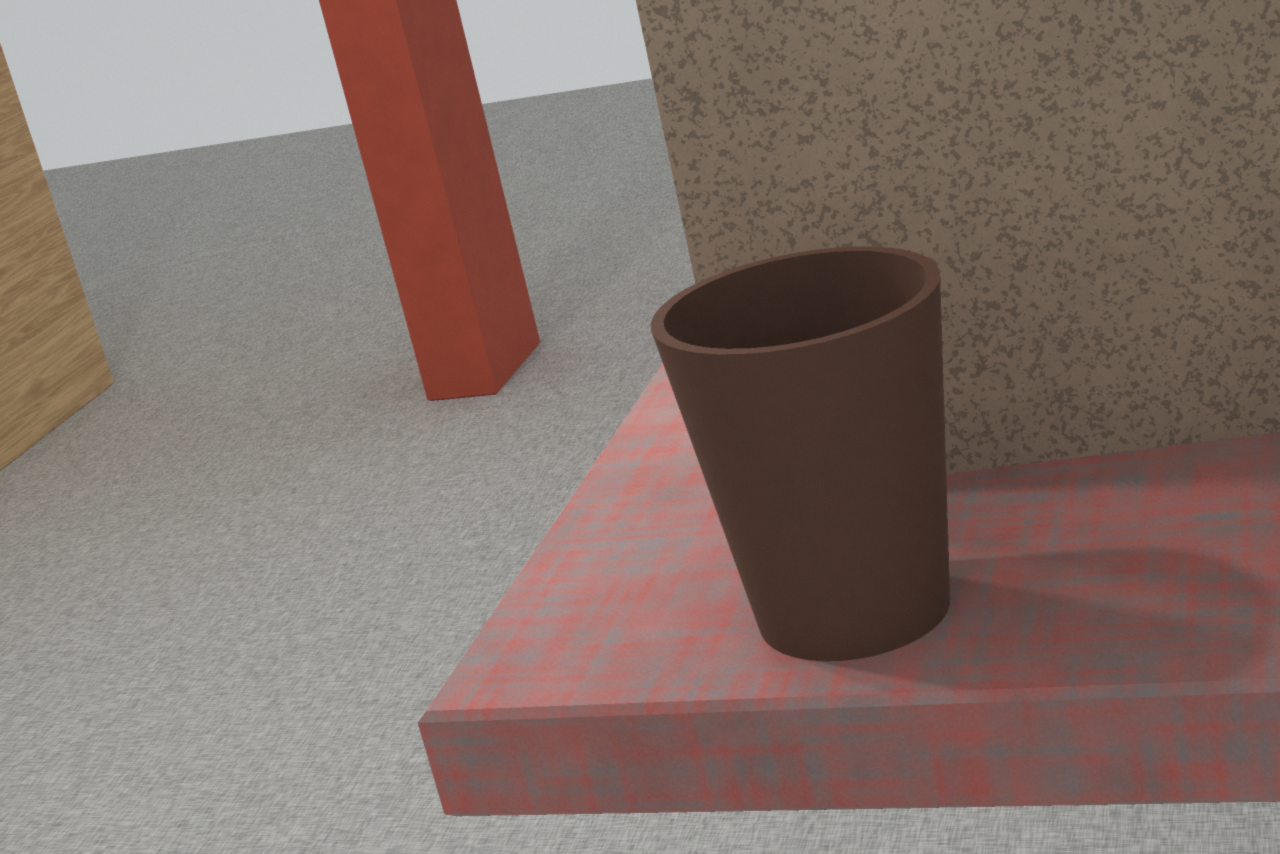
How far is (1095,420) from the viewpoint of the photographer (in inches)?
19.95

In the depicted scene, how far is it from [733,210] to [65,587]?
250.7 centimetres

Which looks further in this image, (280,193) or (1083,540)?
(280,193)

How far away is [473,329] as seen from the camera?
316.6 centimetres

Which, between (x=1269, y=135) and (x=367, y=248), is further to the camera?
(x=367, y=248)

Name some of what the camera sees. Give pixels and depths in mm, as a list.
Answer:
- cup (822,440): 411 mm

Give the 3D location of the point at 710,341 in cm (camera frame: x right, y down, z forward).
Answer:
(1.7, -2.0, 45.4)

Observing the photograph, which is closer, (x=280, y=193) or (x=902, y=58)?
(x=902, y=58)

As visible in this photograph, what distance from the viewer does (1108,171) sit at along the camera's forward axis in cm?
48.0

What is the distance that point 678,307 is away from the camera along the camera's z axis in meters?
0.445

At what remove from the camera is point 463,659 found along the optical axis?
0.479 m

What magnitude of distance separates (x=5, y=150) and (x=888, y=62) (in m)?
3.251

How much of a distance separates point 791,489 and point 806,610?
0.033 metres

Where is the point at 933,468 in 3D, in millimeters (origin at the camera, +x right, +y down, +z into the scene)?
(65, 9, 429)

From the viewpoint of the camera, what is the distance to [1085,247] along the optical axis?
1.603ft

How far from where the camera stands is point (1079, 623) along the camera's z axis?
43.2 cm

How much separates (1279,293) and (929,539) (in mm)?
124

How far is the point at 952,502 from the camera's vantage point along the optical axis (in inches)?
19.78
